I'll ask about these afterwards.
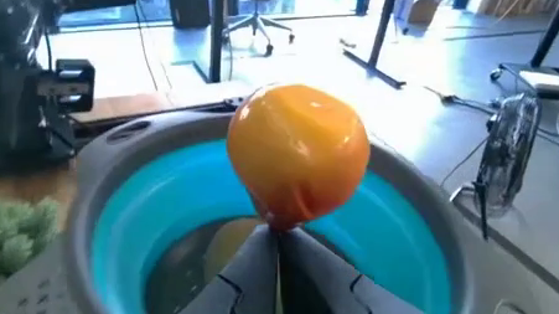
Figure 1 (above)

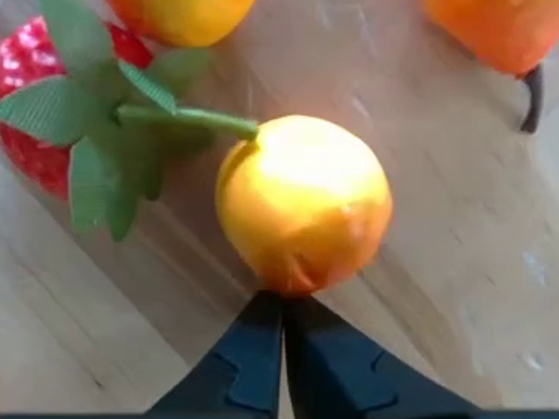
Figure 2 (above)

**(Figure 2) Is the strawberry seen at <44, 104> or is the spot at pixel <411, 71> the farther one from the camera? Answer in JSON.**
{"estimate": "spot at pixel <411, 71>"}

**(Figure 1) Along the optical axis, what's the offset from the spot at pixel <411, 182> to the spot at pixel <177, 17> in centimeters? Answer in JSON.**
{"estimate_cm": 316.2}

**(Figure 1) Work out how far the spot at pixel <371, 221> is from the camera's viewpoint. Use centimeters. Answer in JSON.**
{"estimate_cm": 25.9}

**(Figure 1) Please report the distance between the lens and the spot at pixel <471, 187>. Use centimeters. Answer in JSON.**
{"estimate_cm": 208.5}

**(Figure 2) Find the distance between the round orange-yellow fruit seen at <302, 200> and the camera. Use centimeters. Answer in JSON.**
{"estimate_cm": 8.6}

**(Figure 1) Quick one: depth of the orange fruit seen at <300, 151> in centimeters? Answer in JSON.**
{"estimate_cm": 8.4}

